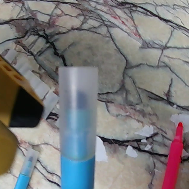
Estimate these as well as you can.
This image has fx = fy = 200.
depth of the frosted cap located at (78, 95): 7cm
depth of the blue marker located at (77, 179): 7cm
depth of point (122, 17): 31cm
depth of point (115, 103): 25cm
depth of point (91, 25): 32cm
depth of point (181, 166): 20cm
